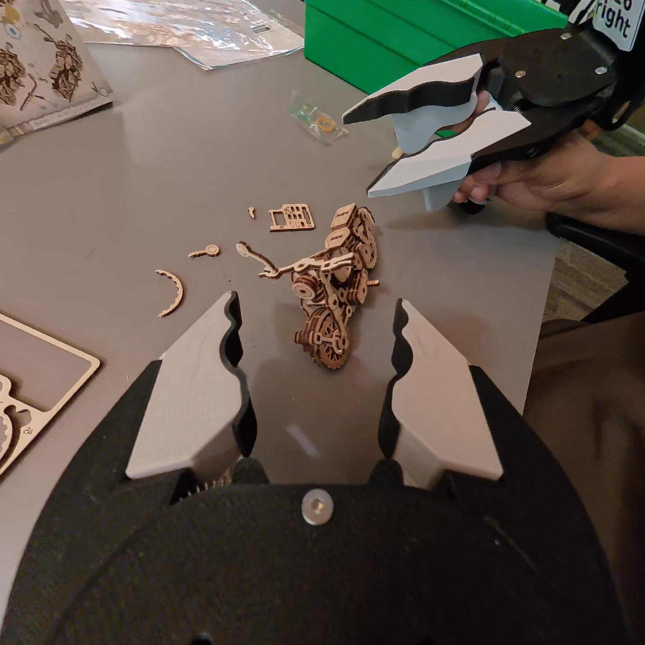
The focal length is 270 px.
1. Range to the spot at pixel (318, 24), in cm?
33.2cm.
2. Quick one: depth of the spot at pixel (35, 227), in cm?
17.8cm.
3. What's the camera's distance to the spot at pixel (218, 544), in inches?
1.8in.
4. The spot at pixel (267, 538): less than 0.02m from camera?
No.
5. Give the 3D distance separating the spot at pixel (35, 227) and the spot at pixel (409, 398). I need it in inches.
9.9in.
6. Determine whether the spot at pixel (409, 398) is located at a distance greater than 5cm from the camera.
Yes.
